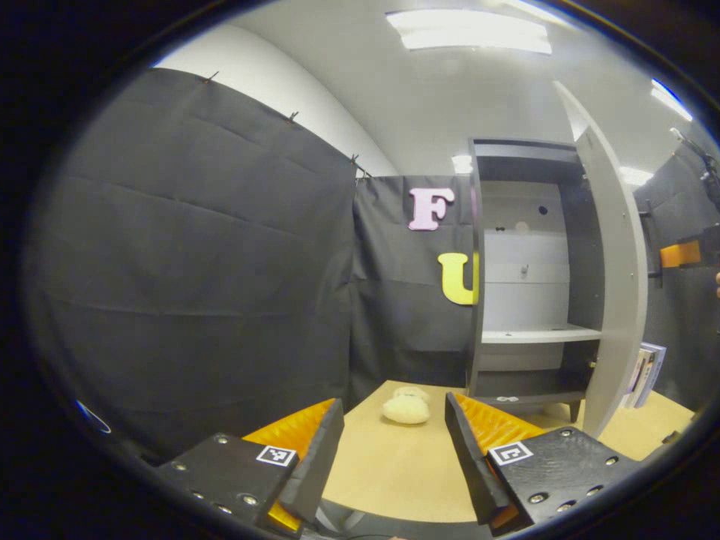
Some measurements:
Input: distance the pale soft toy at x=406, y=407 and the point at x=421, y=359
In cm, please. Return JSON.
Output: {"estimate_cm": 61.1}
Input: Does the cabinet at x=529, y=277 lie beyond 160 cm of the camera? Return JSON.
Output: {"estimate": false}
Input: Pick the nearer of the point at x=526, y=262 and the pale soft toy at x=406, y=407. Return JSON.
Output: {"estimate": "pale soft toy at x=406, y=407"}
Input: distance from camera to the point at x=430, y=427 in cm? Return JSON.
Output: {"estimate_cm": 55.9}
